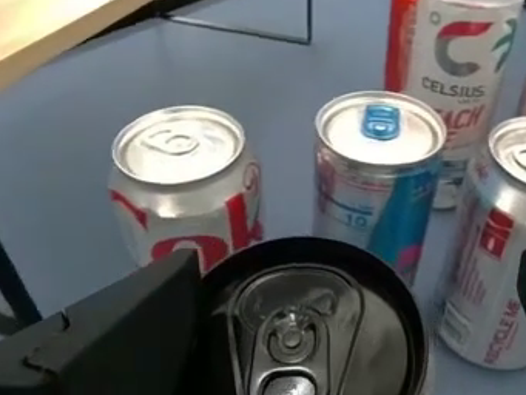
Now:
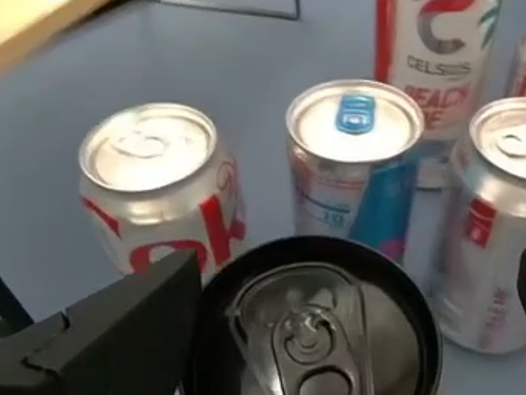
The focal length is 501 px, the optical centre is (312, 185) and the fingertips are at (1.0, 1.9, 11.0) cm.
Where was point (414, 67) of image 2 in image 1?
[429, 88]
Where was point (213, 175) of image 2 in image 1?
[240, 174]
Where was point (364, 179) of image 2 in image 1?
[390, 182]
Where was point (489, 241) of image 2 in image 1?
[505, 251]
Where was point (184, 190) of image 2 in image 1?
[211, 186]
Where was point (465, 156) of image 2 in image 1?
[482, 168]
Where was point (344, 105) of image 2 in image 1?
[370, 114]
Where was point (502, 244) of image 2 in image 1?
[516, 254]
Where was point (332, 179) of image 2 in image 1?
[359, 181]
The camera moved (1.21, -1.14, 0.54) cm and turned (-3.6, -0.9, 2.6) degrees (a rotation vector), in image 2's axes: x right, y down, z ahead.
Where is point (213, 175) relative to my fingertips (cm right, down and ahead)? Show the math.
Match in image 1: (240, 174)
Lens distortion: small
With the camera's turn undone = (240, 174) rotated by (3.6, 0.9, -2.6) degrees = (247, 146)
Parallax in x = 247 - 213 = 34 px
Pixels from centre = 247 - 312 = -65 px
Depth = (focal length * move right - pixels from centre * move ahead) / parallax = (501 * 1.21 - (-65) * 0.54) / 34 = (606.21 - (-35.1)) / 34 = 641.31 / 34 = 18.9 cm
Right of the camera = (x - centre x) * depth / focal length = (213 - 312) * 18.9 / 501 = -3.7 cm
Down from the camera = (y - centre y) * depth / focal length = (175 - 185) * 18.9 / 501 = -0.4 cm
From the fingertips = (right, down, depth) - fingertips = (-3.7, -0.4, 18.9) - (1.0, 1.9, 11.0) = (-4.7, -2.3, 7.9) cm
Would the fingertips close on that exact spot? no
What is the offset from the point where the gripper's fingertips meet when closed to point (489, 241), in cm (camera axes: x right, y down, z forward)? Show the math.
Match in image 1: (505, 251)
Lens distortion: small
With the camera's turn undone = (505, 251) rotated by (3.6, 0.9, -2.6) degrees = (515, 211)
Parallax in y = 211 - 241 = -30 px
Pixels from centre = 211 - 185 = 26 px
Depth = (focal length * move down - pixels from centre * move ahead) / parallax = (501 * (-1.14) - 26 * 0.54) / (-30) = (-571.14 - 14.04) / (-30) = -585.18 / (-30) = 19.5 cm
Right of the camera = (x - centre x) * depth / focal length = (489 - 312) * 19.5 / 501 = 6.9 cm
Down from the camera = (y - centre y) * depth / focal length = (241 - 185) * 19.5 / 501 = 2.2 cm
From the fingertips = (right, down, depth) - fingertips = (6.9, 2.2, 19.5) - (1.0, 1.9, 11.0) = (5.9, 0.3, 8.5) cm
Would the fingertips close on that exact spot? no
